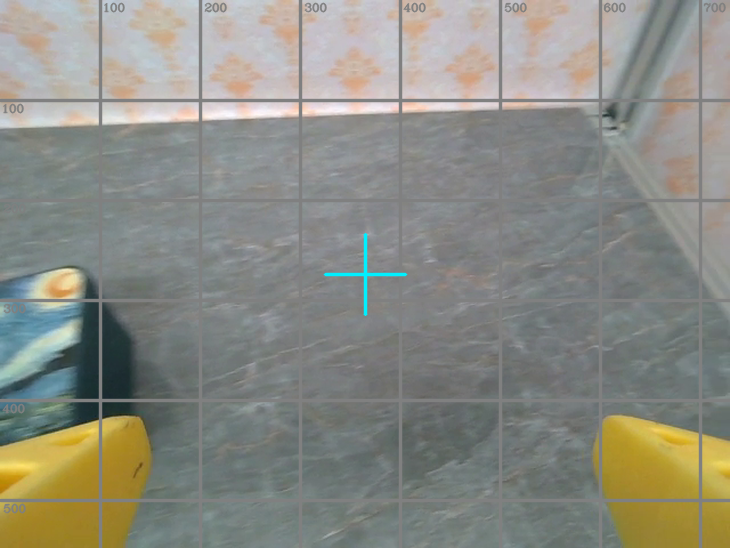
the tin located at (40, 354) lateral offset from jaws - Left: 0.178 meters
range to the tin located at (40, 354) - 0.238 meters
